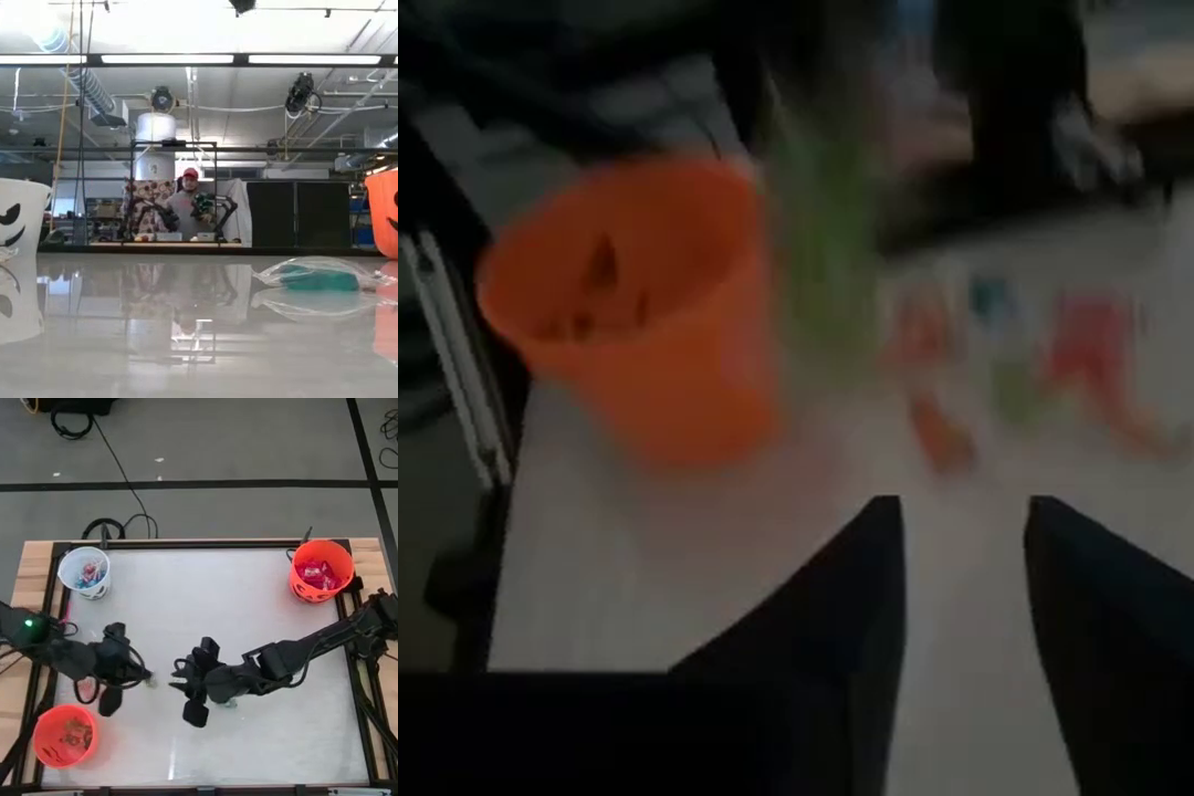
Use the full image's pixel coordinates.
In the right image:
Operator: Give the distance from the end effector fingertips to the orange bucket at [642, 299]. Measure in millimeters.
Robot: 378
